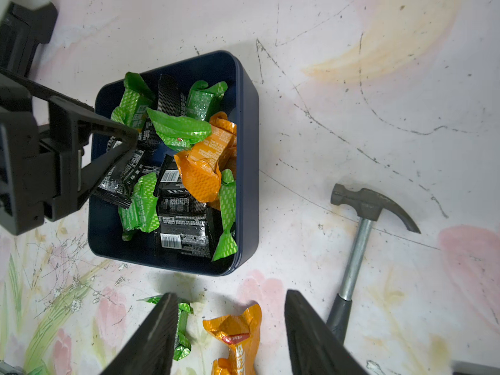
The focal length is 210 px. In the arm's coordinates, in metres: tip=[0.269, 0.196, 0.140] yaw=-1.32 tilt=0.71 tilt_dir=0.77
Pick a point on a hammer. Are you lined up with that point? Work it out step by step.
Hammer: pixel (368, 202)
Where the gripper would land if lowered vertically: (280, 256)
Offset right in the image: about 0.075 m
Offset up in the image: about 0.048 m
Image right, in the arm's axes = (cos(yaw), sin(yaw)) = (cos(-1.32), sin(-1.32)) = (0.248, -0.969)
Image up, in the arm's axes = (-sin(yaw), cos(yaw)) = (0.969, 0.248)
Move = offset right * image right + offset up * image up = 0.075 * (0.248, -0.969) + 0.048 * (0.969, 0.248) = (0.065, -0.061) m
New position = tip + move = (0.269, 0.196) + (0.065, -0.061) = (0.334, 0.135) m
Distance to move = sqrt(0.065^2 + (-0.061)^2) = 0.089 m
Lined up (within 0.02 m)? 0.089 >= 0.02, so no
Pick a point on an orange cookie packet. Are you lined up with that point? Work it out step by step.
Orange cookie packet: pixel (235, 330)
Where the gripper would land if lowered vertically: (280, 256)
Offset right in the image: about -0.041 m
Offset up in the image: about -0.064 m
Image right, in the arm's axes = (cos(yaw), sin(yaw)) = (cos(-1.32), sin(-1.32)) = (0.248, -0.969)
Image up, in the arm's axes = (-sin(yaw), cos(yaw)) = (0.969, 0.248)
Move = offset right * image right + offset up * image up = -0.041 * (0.248, -0.969) + (-0.064) * (0.969, 0.248) = (-0.072, 0.024) m
New position = tip + move = (0.269, 0.196) + (-0.072, 0.024) = (0.197, 0.220) m
Distance to move = sqrt((-0.072)^2 + 0.024^2) = 0.076 m
Lined up (within 0.02 m)? 0.076 >= 0.02, so no
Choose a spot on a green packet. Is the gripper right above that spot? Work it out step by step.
Green packet: pixel (182, 347)
Where the gripper would land if lowered vertically: (280, 256)
Offset right in the image: about -0.109 m
Offset up in the image: about -0.098 m
Image right, in the arm's axes = (cos(yaw), sin(yaw)) = (cos(-1.32), sin(-1.32)) = (0.248, -0.969)
Image up, in the arm's axes = (-sin(yaw), cos(yaw)) = (0.969, 0.248)
Move = offset right * image right + offset up * image up = -0.109 * (0.248, -0.969) + (-0.098) * (0.969, 0.248) = (-0.122, 0.081) m
New position = tip + move = (0.269, 0.196) + (-0.122, 0.081) = (0.147, 0.277) m
Distance to move = sqrt((-0.122)^2 + 0.081^2) = 0.146 m
Lined up (within 0.02 m)? 0.146 >= 0.02, so no
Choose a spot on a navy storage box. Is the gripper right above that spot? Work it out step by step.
Navy storage box: pixel (216, 67)
Where the gripper would land if lowered vertically: (280, 256)
Offset right in the image: about -0.049 m
Offset up in the image: about 0.174 m
Image right, in the arm's axes = (cos(yaw), sin(yaw)) = (cos(-1.32), sin(-1.32)) = (0.248, -0.969)
Image up, in the arm's axes = (-sin(yaw), cos(yaw)) = (0.969, 0.248)
Move = offset right * image right + offset up * image up = -0.049 * (0.248, -0.969) + 0.174 * (0.969, 0.248) = (0.156, 0.091) m
New position = tip + move = (0.269, 0.196) + (0.156, 0.091) = (0.425, 0.287) m
Distance to move = sqrt(0.156^2 + 0.091^2) = 0.181 m
Lined up (within 0.02 m)? 0.181 >= 0.02, so no
